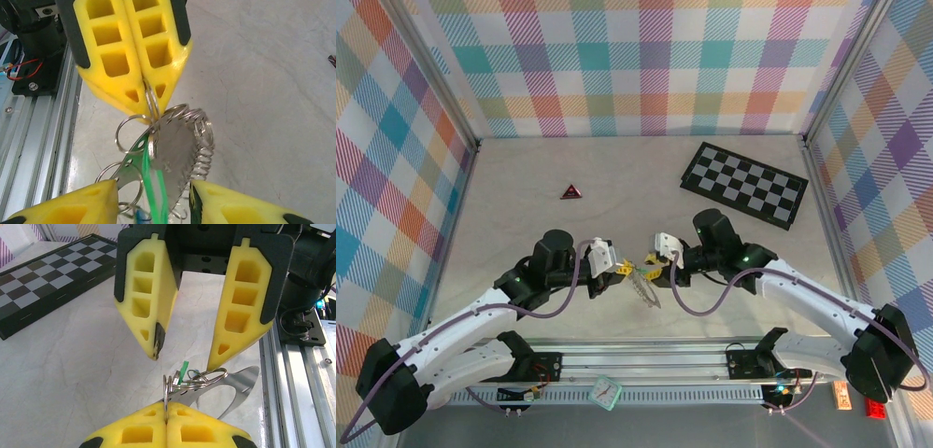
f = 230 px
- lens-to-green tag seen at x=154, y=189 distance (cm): 9
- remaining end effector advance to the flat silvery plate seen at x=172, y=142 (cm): 2
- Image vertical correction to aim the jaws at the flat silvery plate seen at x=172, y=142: up
